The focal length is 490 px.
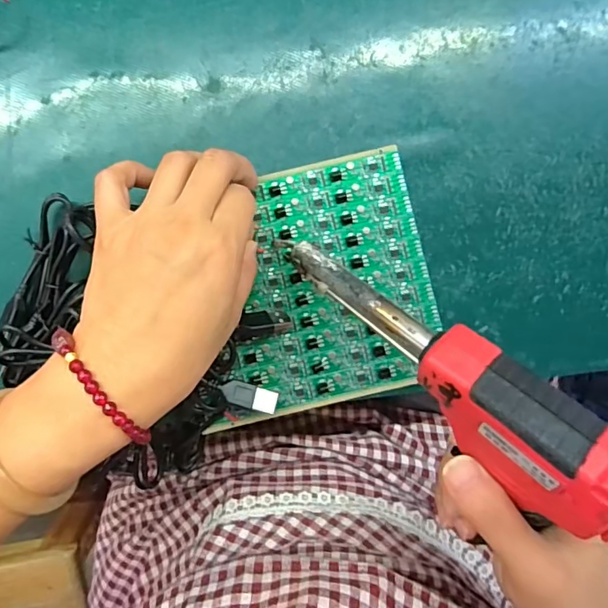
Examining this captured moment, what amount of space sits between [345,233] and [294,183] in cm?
4.4

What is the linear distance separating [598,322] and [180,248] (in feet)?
0.846

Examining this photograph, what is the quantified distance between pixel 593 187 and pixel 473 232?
0.258 feet

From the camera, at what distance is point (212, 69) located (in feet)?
0.924

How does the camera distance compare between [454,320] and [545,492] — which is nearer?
[545,492]

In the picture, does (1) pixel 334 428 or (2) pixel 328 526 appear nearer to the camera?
(2) pixel 328 526

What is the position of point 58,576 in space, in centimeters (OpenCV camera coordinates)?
(-26.0, 28.4, 51.6)

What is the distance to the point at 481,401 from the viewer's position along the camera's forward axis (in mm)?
208

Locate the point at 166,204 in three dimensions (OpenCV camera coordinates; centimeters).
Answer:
(-6.6, -4.8, 22.4)

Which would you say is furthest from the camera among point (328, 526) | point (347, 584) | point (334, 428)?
point (334, 428)

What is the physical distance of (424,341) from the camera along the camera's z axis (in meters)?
0.229

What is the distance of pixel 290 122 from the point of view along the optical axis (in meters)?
0.290

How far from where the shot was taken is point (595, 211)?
0.314 meters

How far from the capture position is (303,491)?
0.355 meters

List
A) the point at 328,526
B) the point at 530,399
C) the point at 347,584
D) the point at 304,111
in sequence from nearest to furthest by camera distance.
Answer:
the point at 530,399, the point at 347,584, the point at 304,111, the point at 328,526

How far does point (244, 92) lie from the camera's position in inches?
11.19

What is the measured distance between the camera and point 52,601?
0.516m

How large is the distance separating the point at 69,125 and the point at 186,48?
86mm

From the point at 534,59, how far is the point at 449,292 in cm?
15.1

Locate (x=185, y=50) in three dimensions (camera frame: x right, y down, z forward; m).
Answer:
(-0.073, -0.157, 0.280)

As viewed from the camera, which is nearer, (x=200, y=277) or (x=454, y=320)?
(x=200, y=277)

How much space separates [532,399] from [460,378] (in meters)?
0.027

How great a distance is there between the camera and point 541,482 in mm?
211
